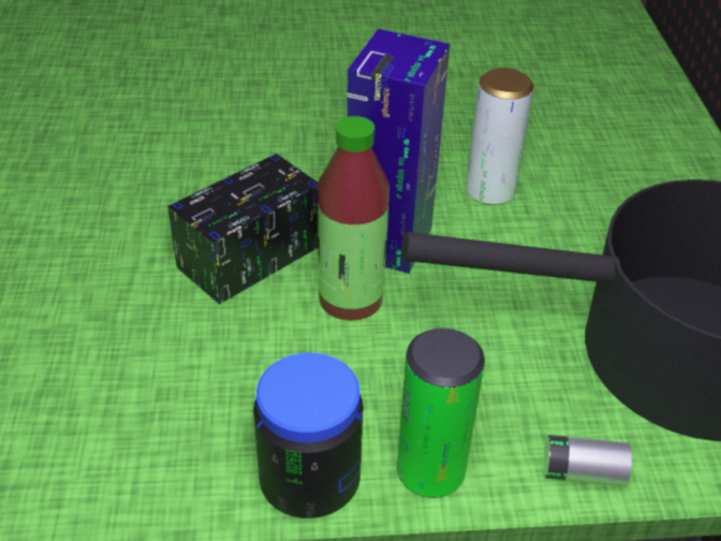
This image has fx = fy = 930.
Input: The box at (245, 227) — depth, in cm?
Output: about 80.3 cm
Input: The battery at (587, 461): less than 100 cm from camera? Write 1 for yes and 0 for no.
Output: 1
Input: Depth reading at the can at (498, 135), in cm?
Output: about 88.9 cm
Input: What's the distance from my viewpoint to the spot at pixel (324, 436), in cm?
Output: about 61.2 cm
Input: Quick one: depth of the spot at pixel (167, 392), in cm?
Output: about 76.0 cm
